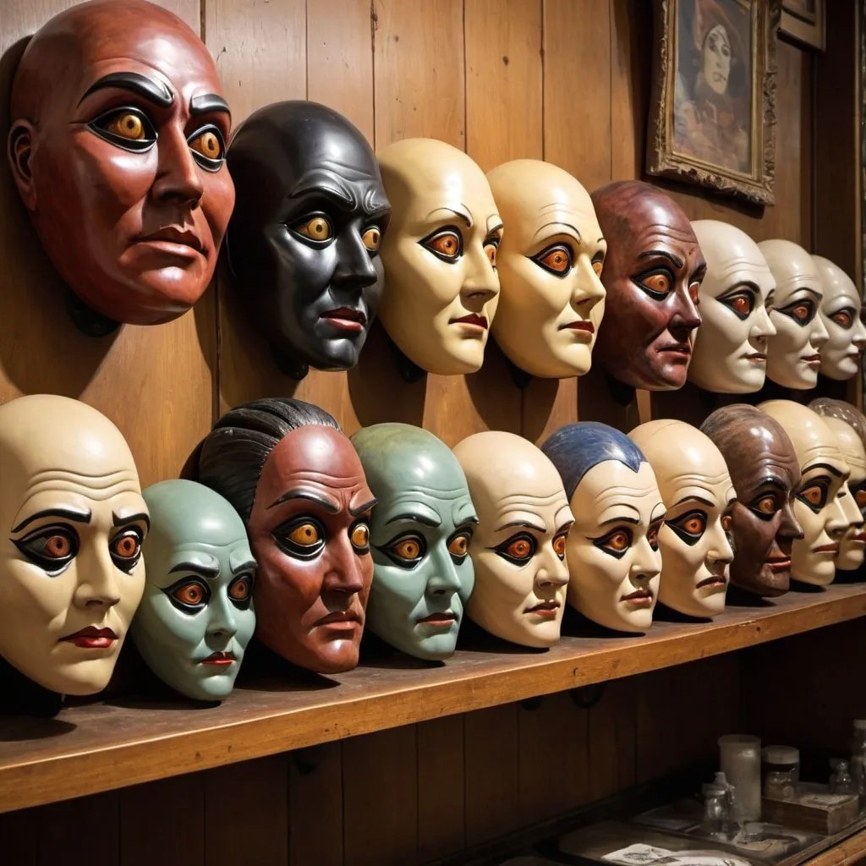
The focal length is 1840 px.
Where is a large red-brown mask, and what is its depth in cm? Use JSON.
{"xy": [313, 549], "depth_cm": 163.3}
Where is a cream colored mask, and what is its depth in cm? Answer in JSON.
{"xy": [439, 254], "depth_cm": 185.1}
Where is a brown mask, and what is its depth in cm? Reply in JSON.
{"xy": [648, 286], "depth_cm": 208.9}
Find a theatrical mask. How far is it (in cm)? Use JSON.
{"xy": [307, 232], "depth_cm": 172.5}
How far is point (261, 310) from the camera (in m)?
1.744
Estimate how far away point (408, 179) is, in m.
1.852
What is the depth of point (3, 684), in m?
1.548
